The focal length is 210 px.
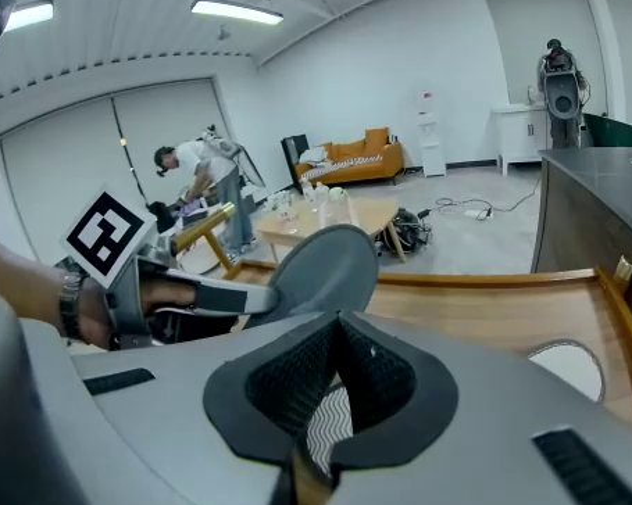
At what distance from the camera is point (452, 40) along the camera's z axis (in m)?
1.382

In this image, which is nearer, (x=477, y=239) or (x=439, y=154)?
(x=477, y=239)

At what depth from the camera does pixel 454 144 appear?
7.182 feet

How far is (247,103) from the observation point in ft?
10.282

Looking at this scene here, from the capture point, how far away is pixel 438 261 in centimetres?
118.1

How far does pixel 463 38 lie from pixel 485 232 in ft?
7.939

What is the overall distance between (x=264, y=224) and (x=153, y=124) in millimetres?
2758

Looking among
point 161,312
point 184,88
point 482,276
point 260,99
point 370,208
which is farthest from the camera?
point 260,99

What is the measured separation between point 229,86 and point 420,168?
11.441ft

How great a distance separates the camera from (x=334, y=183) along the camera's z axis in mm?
3179

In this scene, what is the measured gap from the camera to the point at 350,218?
2.994 ft

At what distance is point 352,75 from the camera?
236.3 centimetres

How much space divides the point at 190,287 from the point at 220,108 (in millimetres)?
4043

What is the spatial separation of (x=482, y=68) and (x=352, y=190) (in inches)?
93.47

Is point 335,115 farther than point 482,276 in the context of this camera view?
Yes

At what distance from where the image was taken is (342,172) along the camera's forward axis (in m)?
2.840

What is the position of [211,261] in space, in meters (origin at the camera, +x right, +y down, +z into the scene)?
(-1.078, 0.118, 2.122)

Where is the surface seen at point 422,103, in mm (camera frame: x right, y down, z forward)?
(1297, -1796, 1947)

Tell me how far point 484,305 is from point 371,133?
314.0 centimetres

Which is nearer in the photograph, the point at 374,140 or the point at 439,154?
the point at 439,154

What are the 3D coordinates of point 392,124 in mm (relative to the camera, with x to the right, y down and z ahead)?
(1081, -1820, 2509)

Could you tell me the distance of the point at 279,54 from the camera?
2.707 meters

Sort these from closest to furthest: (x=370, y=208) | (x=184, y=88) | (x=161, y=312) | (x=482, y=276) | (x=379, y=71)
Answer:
(x=161, y=312) → (x=482, y=276) → (x=370, y=208) → (x=379, y=71) → (x=184, y=88)
